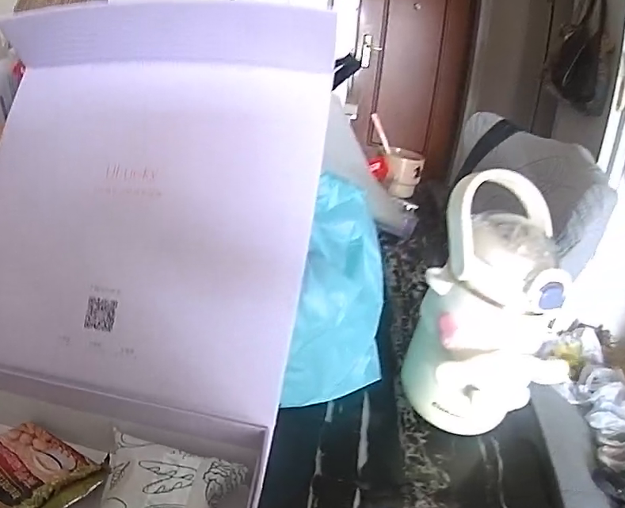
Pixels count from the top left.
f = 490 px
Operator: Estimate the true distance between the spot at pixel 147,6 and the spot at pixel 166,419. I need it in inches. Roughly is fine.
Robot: 10
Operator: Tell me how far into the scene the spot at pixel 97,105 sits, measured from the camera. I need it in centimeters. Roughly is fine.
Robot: 30
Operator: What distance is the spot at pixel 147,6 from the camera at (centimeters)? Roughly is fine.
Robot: 26
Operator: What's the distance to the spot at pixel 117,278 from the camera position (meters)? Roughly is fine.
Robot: 0.27
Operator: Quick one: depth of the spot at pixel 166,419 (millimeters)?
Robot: 256
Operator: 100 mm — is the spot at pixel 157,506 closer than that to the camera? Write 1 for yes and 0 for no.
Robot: 0
